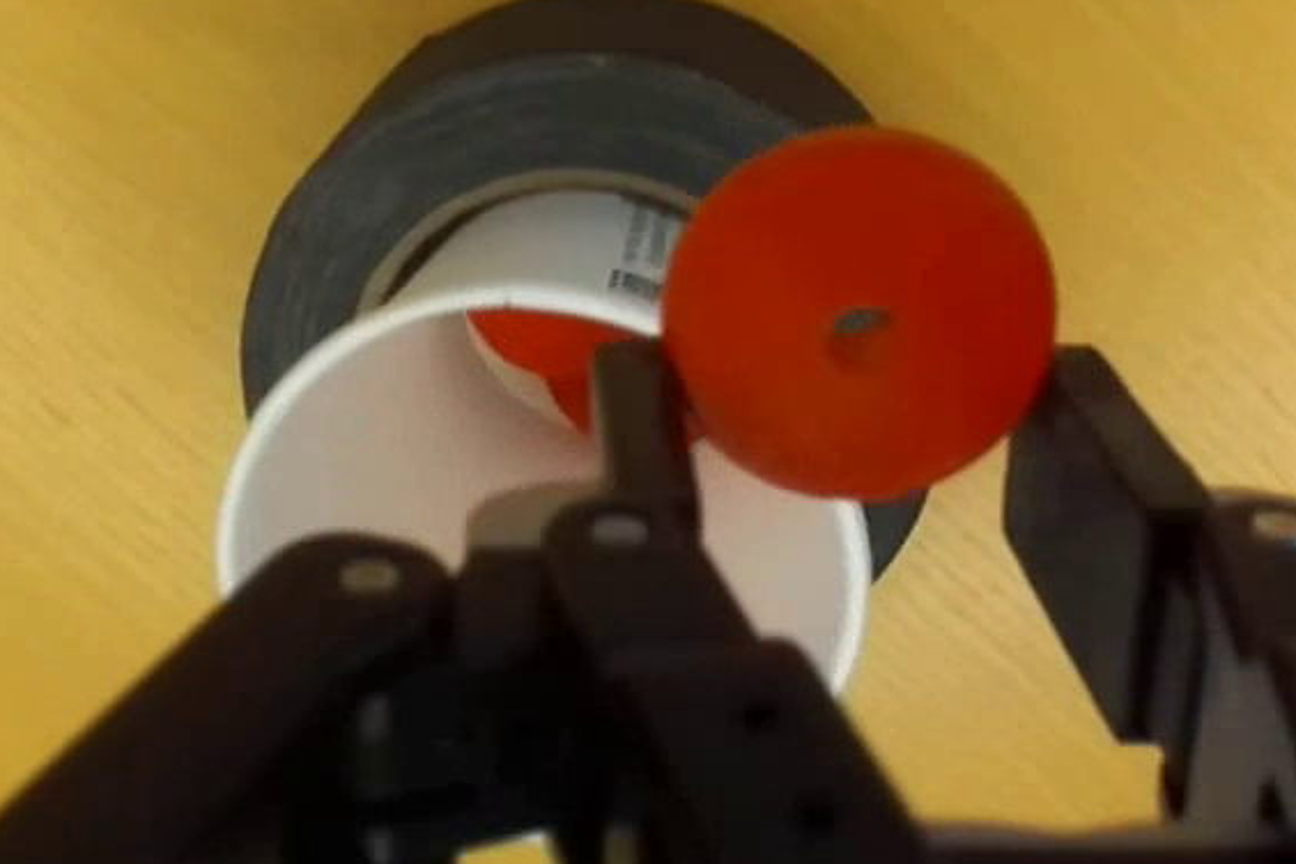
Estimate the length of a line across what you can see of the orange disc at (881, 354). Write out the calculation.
Real size ≈ 3.5 cm
Edge pixels: (778, 147), (943, 476)
Size in pixels = √((943 - 778)² + (476 - 147)²) = 368 px
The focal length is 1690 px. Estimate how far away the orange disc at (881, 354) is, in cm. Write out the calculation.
Distance = focal length · real size / size in pixels = 1690 · 3.5 / 368 = 16.1 cm
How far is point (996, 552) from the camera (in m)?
0.34
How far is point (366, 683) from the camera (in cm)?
10.9
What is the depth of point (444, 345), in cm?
31.7
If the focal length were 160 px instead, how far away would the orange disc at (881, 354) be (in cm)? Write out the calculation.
Distance = focal length · real size / size in pixels = 160 · 3.5 / 368 = 1.5 cm
